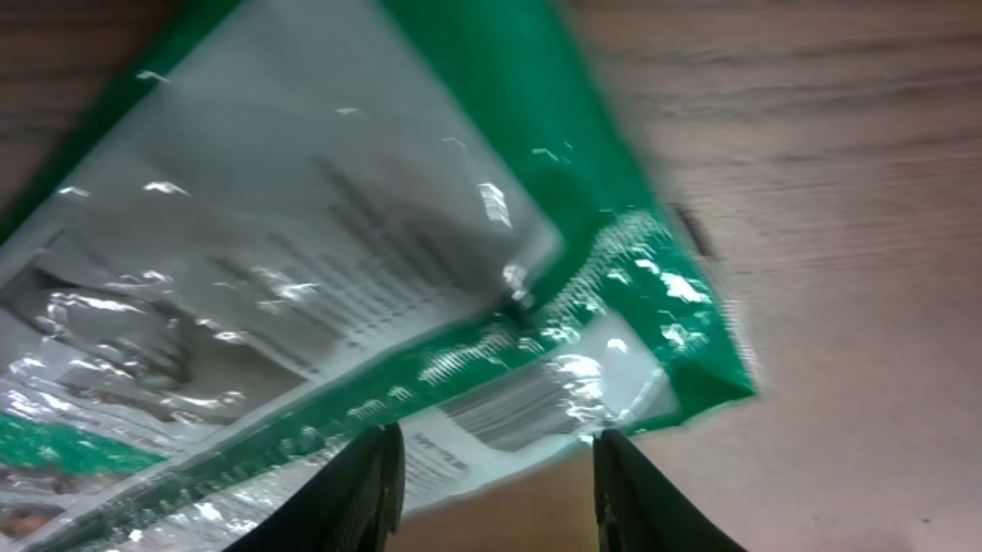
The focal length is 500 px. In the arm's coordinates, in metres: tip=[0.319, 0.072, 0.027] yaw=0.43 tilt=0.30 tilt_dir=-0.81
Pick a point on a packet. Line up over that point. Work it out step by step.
Packet: pixel (339, 243)
Where the gripper would land: (474, 345)
Offset right in the picture ≈ -0.026 m
Offset up in the picture ≈ 0.030 m
Picture right, in the arm's axes = (cos(yaw), sin(yaw)) = (cos(0.43), sin(0.43)) = (0.909, 0.417)
Picture up, in the arm's axes = (-sin(yaw), cos(yaw)) = (-0.417, 0.909)
Move = offset right × picture right + offset up × picture up = -0.026 × (0.909, 0.417) + 0.030 × (-0.417, 0.909) = (-0.036, 0.016) m
Target = tip + move = (0.319, 0.072) + (-0.036, 0.016) = (0.283, 0.088) m
Length of the move = √((-0.036)² + 0.016²) = 0.039 m
Lined up before moving (within 0.02 m)? 0.039 ≥ 0.02, so no
